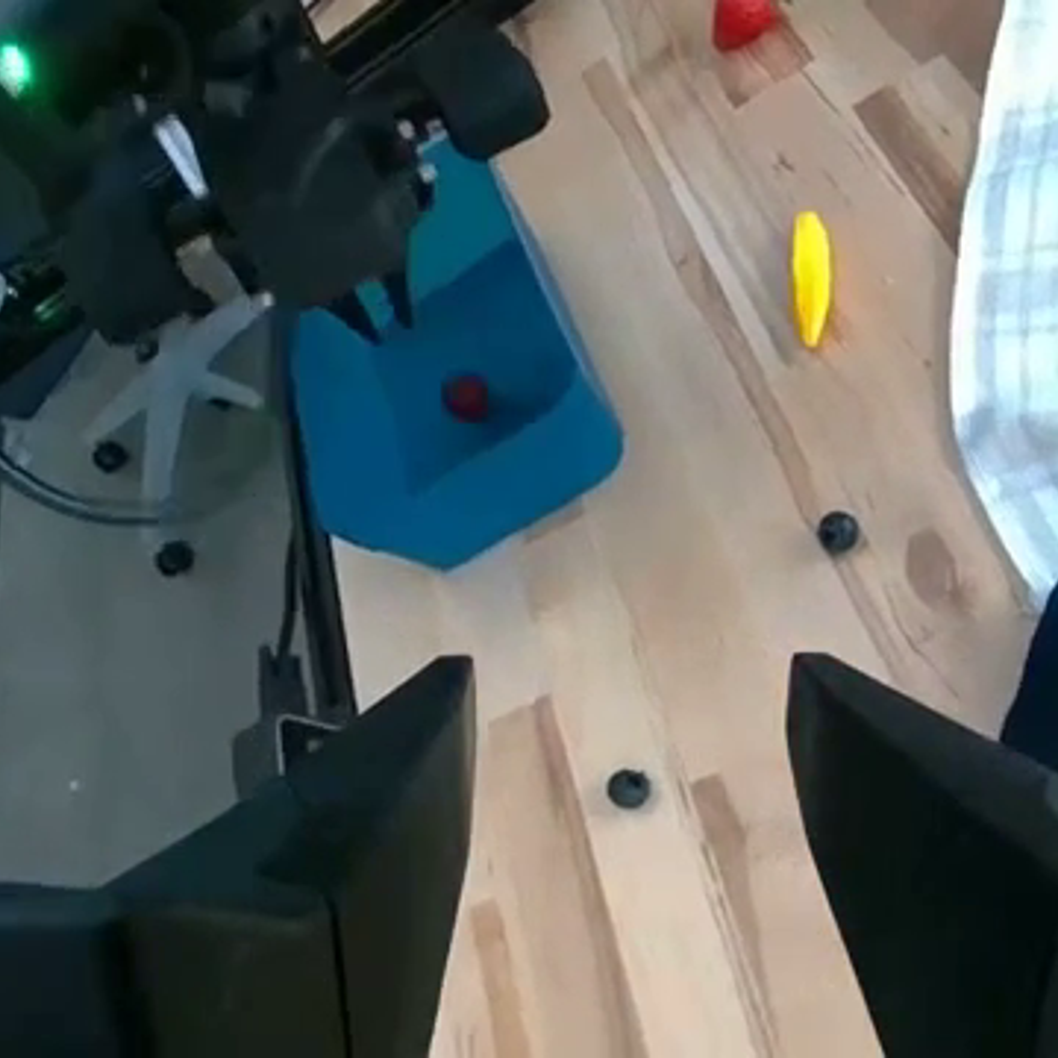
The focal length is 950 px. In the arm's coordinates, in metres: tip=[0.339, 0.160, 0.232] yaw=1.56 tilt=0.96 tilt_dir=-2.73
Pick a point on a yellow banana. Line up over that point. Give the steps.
Yellow banana: pixel (812, 280)
Spot straight below the gripper: (970, 900)
Error right in the image ≈ -0.015 m
Error up in the image ≈ 0.240 m
Image right, in the arm's axes = (cos(yaw), sin(yaw)) = (cos(1.56), sin(1.56)) = (0.011, 1.000)
Image up, in the arm's axes = (-sin(yaw), cos(yaw)) = (-1.000, 0.011)
Move = error right × image right + error up × image up = -0.015 × (0.011, 1.000) + 0.240 × (-1.000, 0.011) = (-0.240, -0.012) m
Goal = tip + move = (0.339, 0.160) + (-0.240, -0.012) = (0.099, 0.148) m
Distance to move = √((-0.240)² + (-0.012)²) = 0.240 m
Lined up to begin with (within 0.02 m)? 0.240 ≥ 0.02, so no
